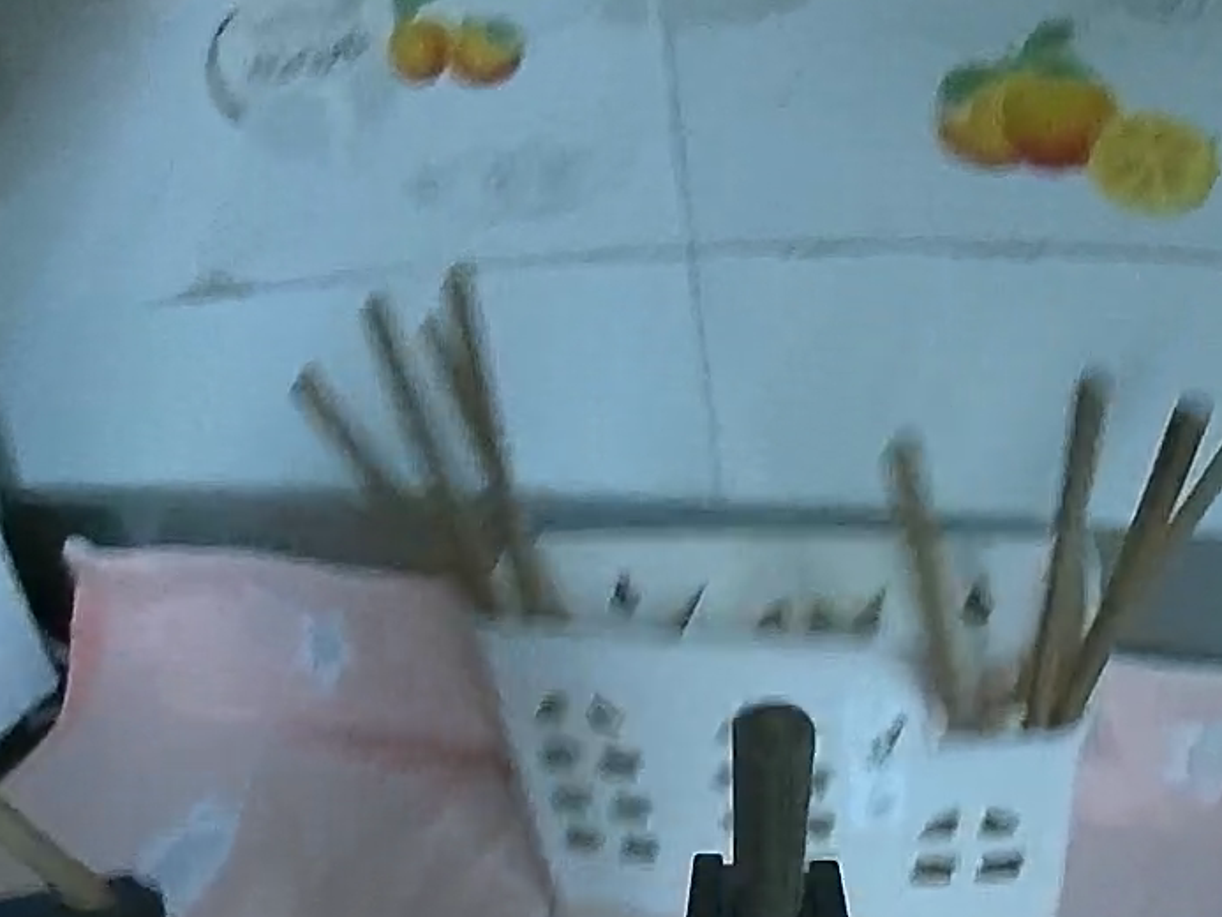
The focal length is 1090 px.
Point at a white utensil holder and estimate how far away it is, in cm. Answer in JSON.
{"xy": [944, 824], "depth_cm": 33.7}
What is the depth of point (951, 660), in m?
0.29
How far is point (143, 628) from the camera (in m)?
0.55
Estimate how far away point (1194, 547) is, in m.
0.39
